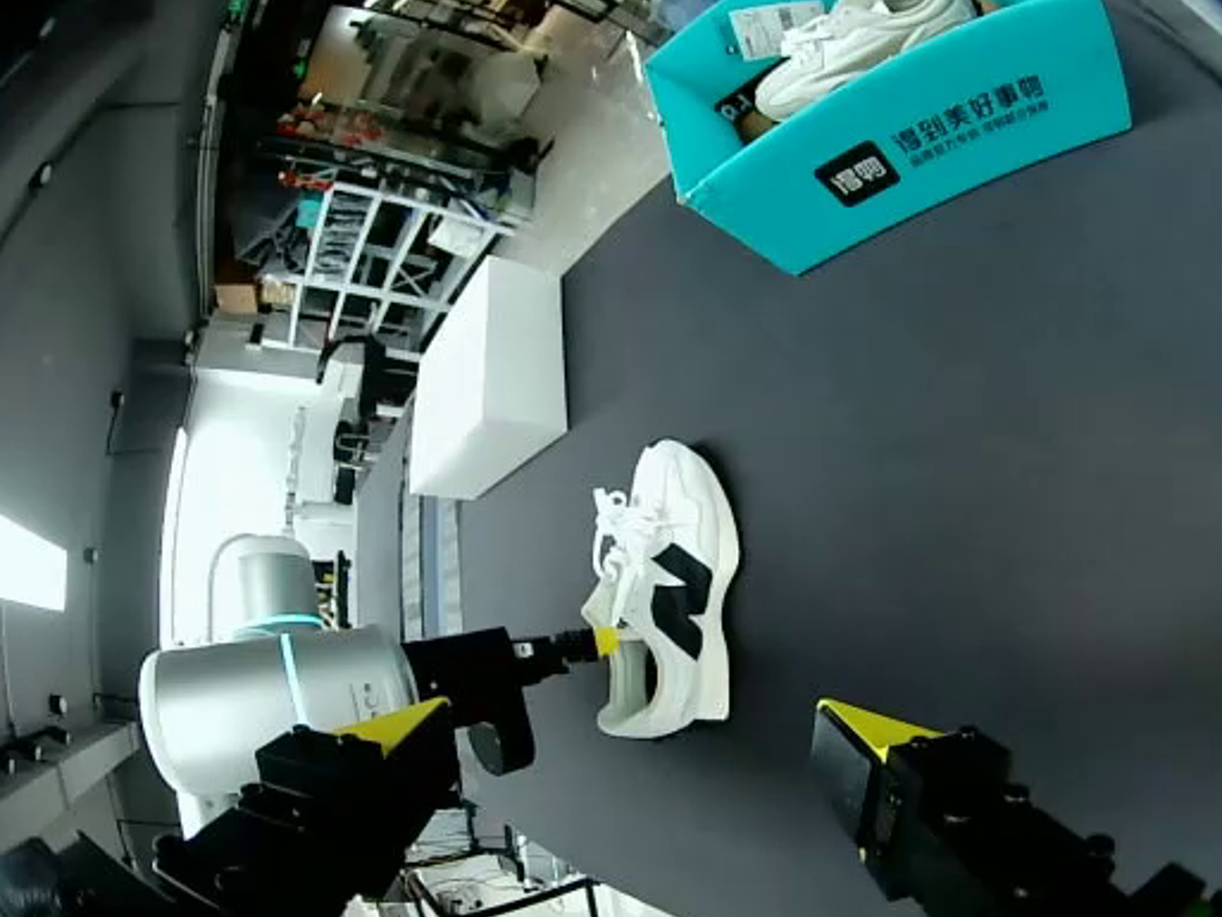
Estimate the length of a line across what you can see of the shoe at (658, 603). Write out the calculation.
True size: about 28.1 cm
Edges: (649, 736), (671, 441)
Apparent size = sqrt((671 - 649)^2 + (736 - 441)^2) = 296 px
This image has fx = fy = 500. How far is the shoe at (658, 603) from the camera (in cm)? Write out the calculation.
Distance from the camera = focal length * true size / apparent size = 500 * 28.1 / 296 = 47.5 cm
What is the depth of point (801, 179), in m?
0.302
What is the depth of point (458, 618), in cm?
105.5
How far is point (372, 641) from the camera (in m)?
0.286
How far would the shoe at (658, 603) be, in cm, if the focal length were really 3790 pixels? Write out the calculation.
Distance from the camera = focal length * true size / apparent size = 3790 * 28.1 / 296 = 359.8 cm
